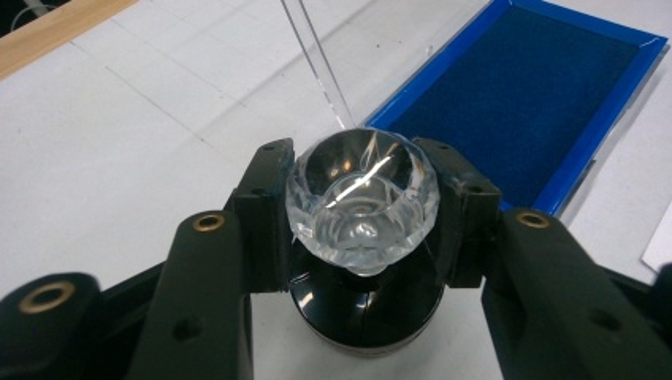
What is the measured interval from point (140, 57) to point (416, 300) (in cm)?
22.9

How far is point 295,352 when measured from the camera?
124 mm

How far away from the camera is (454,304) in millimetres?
127

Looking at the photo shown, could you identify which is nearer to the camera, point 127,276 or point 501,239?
point 501,239

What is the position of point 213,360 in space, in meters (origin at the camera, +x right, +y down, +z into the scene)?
(-0.017, 0.023, 0.047)

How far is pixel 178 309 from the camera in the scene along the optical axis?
5.4 centimetres

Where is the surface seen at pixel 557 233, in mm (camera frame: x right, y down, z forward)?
(46, 9, 72)

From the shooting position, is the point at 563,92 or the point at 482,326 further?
the point at 563,92

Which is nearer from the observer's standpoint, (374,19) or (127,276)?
(127,276)

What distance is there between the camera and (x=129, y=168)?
0.575ft

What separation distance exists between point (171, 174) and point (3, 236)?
0.263ft

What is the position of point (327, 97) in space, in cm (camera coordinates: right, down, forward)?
(-0.5, -5.1, 18.9)

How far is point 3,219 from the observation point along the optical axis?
165mm

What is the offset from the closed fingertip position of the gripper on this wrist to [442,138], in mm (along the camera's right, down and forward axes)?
(41, -18, 41)

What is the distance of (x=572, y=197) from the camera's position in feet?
0.47

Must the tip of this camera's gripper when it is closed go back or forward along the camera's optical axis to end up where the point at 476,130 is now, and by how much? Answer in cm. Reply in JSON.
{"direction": "forward", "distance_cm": 4.2}

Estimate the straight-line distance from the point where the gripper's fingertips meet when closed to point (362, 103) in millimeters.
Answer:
87

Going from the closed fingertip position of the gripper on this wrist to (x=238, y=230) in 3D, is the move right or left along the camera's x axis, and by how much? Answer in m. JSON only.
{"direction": "left", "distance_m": 0.026}

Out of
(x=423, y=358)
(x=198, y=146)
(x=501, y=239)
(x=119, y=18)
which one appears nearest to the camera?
(x=501, y=239)

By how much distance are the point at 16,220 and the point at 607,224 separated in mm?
265

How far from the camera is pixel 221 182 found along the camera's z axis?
0.543ft

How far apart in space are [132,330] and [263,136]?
126mm

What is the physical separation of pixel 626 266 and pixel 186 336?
0.503 feet

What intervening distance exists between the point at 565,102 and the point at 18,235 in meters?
0.26

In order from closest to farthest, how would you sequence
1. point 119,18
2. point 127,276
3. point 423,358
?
point 423,358
point 127,276
point 119,18

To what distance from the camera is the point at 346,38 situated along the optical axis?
0.21 metres

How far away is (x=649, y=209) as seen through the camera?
0.14 metres
